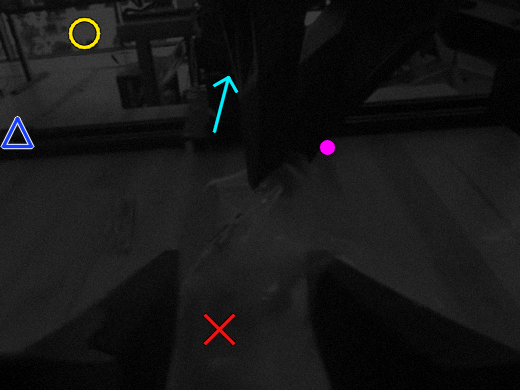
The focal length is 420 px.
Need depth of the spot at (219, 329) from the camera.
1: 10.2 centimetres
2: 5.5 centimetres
1
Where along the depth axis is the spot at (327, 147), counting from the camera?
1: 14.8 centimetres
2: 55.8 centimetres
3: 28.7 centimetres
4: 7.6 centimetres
2
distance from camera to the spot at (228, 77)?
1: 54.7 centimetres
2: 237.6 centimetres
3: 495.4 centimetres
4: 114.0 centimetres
1
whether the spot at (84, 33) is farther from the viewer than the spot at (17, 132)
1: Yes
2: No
1
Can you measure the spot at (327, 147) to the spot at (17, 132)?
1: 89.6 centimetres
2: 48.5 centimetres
2
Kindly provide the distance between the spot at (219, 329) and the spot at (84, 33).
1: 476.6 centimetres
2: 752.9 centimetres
1
